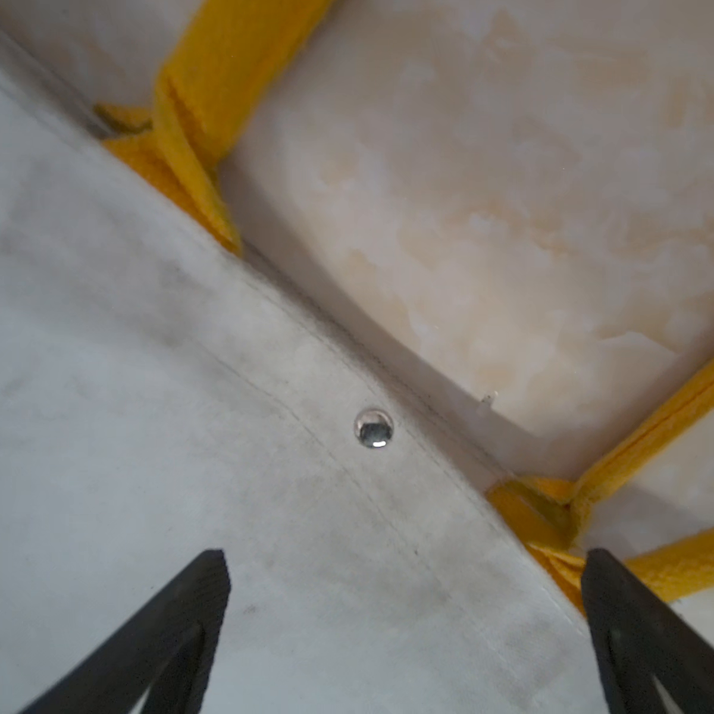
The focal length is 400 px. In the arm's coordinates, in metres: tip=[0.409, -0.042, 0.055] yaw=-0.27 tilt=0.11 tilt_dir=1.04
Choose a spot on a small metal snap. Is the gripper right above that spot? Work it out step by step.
Small metal snap: pixel (373, 427)
Going straight down, the gripper lands at: (403, 459)
Offset right in the picture ≈ -0.009 m
Offset up in the picture ≈ 0.015 m
Picture right, in the arm's axes = (cos(yaw), sin(yaw)) = (cos(-0.27), sin(-0.27)) = (0.964, -0.267)
Picture up, in the arm's axes = (-sin(yaw), cos(yaw)) = (0.267, 0.964)
Move = offset right × picture right + offset up × picture up = -0.009 × (0.964, -0.267) + 0.015 × (0.267, 0.964) = (-0.005, 0.017) m
New position = tip + move = (0.409, -0.042) + (-0.005, 0.017) = (0.404, -0.025) m
Distance to move = √((-0.005)² + 0.017²) = 0.018 m
Lined up (within 0.02 m)? 0.018 < 0.02, so yes
